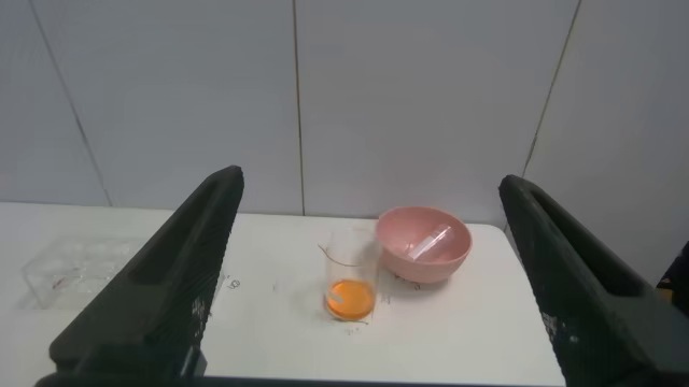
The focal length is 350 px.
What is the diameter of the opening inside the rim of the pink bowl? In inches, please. ~5.6 inches
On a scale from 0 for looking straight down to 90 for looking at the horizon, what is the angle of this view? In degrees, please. ~58°
